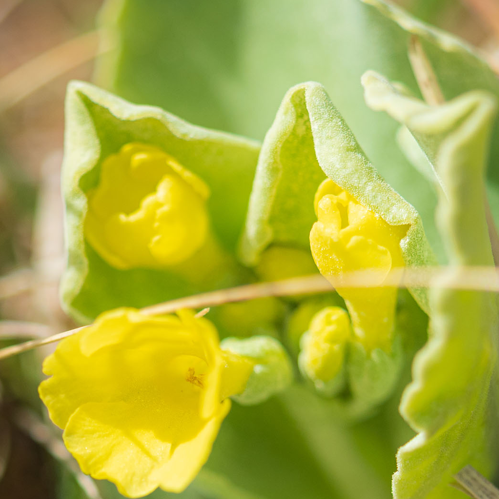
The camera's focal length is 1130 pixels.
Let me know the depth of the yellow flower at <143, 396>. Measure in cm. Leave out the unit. 10.6
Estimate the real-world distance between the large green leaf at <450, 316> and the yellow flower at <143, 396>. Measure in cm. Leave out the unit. 3.3
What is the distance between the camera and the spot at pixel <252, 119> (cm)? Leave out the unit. 13.3
